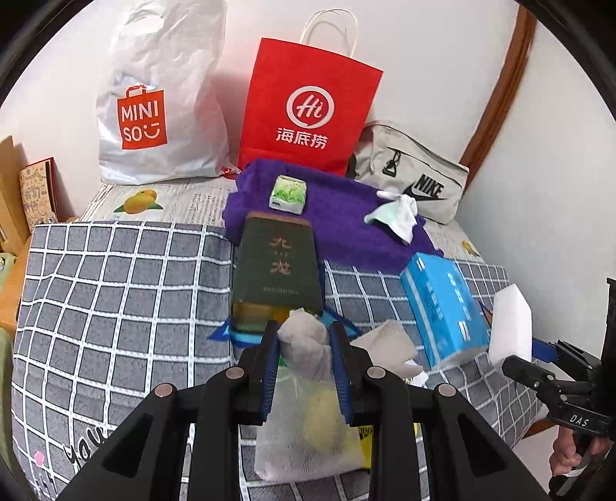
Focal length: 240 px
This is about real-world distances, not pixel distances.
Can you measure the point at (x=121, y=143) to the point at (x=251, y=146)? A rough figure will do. Around 25 cm.
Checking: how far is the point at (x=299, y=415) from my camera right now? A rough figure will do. Around 16 cm.
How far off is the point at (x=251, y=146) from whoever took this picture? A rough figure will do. Around 41 cm.
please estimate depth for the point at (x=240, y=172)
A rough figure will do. Around 43 cm.
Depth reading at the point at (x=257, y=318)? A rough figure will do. Around 21 cm.
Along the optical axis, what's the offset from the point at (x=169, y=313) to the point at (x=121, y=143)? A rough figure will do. Around 4 cm.
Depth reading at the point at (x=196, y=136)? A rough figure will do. Around 30 cm.
